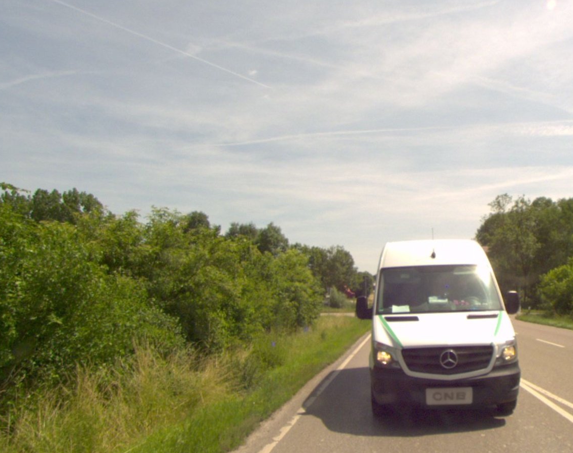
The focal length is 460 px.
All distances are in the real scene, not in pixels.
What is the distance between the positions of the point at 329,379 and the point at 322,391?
53.3 inches

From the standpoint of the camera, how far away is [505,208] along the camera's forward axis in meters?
60.8

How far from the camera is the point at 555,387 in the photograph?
23.6 feet

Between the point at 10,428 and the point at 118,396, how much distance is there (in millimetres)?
2544

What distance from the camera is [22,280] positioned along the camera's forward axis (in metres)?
6.46

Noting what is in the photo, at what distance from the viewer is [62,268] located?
607cm

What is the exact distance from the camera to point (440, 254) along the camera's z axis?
24.3ft

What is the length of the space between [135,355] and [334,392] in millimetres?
3644

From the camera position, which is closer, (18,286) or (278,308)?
(18,286)

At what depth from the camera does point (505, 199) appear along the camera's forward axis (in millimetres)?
61182

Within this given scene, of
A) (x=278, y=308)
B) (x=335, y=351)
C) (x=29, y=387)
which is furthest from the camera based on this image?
(x=278, y=308)

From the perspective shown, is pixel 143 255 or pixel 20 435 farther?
pixel 143 255

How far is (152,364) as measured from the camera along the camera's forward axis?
9.35 m

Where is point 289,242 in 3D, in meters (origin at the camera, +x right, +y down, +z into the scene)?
(1.21, 2.83, 80.36)

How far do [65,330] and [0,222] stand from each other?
3.19 m

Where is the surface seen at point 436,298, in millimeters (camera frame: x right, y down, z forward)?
(2600, 1213, 7572)

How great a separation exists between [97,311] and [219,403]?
9.60 ft

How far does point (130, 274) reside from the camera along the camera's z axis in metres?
11.7

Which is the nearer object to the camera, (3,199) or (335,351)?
(3,199)

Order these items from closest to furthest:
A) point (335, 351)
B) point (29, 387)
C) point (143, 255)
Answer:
point (29, 387) < point (143, 255) < point (335, 351)

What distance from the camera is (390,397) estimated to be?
217 inches

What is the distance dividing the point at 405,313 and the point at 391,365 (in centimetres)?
229

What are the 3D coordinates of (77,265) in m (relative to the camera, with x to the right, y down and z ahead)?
(-2.20, 0.49, 5.90)
